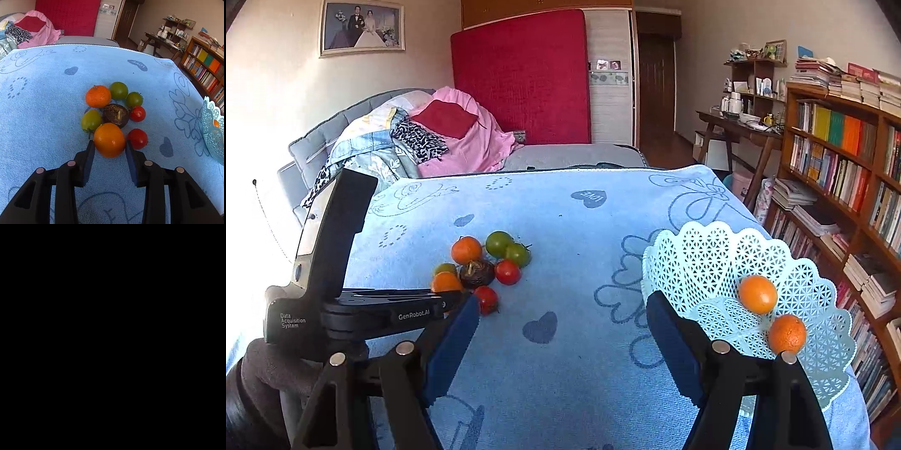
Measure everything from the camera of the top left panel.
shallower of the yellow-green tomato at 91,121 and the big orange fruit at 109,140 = big orange fruit
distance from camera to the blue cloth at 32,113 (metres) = 0.138
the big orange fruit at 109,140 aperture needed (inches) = 1.4
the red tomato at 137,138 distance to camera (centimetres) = 13.4
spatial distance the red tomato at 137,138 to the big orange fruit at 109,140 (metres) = 0.043
